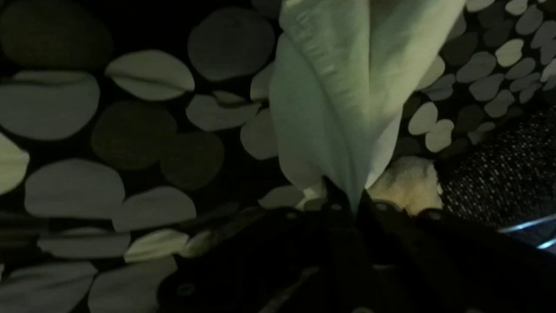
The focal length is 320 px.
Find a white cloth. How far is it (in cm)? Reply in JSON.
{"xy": [359, 44], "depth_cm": 14.0}
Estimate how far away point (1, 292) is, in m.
0.379
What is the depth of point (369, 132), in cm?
13.6
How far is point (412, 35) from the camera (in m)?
0.138
